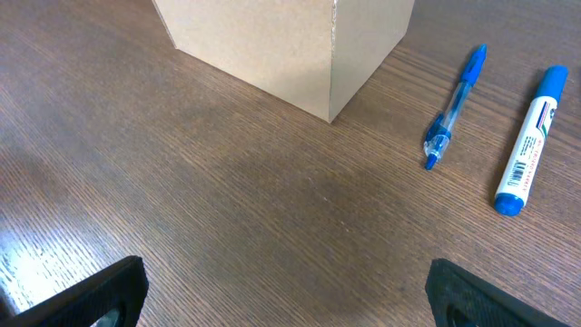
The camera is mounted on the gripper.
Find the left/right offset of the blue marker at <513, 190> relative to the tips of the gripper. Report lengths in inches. right: 5.4
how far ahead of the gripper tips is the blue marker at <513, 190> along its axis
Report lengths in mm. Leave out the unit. 85
